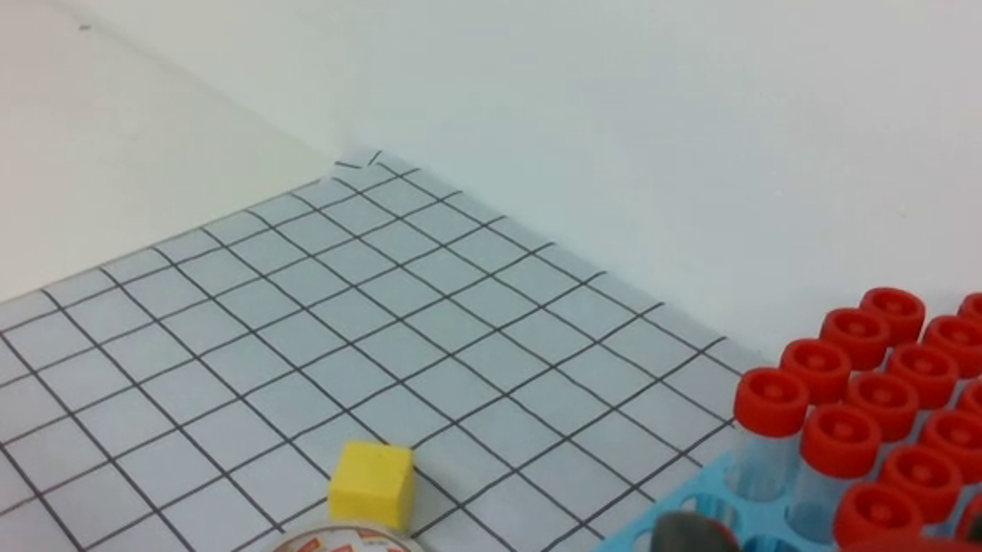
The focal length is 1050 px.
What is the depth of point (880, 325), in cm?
45.1
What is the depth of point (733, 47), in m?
0.55
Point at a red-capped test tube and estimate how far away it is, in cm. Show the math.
Position in the image: (771, 398)
Endpoints: (751, 499), (778, 368)
Span in the image = √((778 − 751)² + (499 − 368)²) = 134 px
Physical span ≈ 5.8 cm
Depth = focal length × physical span / span in the image = 1050 × 5.8 / 134 = 45.4 cm
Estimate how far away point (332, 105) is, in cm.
83.1
